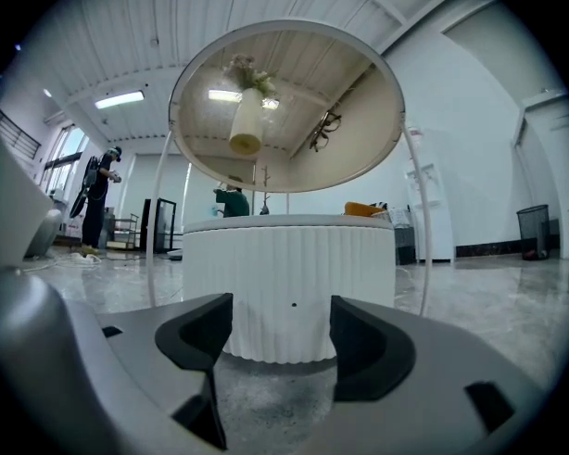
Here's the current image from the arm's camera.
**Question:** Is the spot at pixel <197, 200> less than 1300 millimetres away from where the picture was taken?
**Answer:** no

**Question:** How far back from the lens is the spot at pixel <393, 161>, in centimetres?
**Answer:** 128.8 centimetres

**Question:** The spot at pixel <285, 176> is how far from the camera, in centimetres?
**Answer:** 54.2 centimetres

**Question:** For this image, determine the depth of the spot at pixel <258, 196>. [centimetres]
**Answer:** 340.0 centimetres

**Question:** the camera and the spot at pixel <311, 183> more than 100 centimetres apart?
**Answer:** no

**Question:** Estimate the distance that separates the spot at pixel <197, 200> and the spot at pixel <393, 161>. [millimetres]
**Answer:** 3773 millimetres

